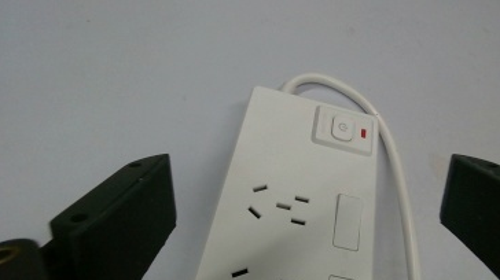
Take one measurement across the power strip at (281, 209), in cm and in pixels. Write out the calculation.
Real span ≈ 8.6 cm
Opposite edges: (217, 207), (374, 214)
Span in the image = √((374 − 217)² + (214 − 207)²) = 157 px
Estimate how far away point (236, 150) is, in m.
0.171
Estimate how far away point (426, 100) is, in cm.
24.8
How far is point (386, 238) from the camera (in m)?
0.188
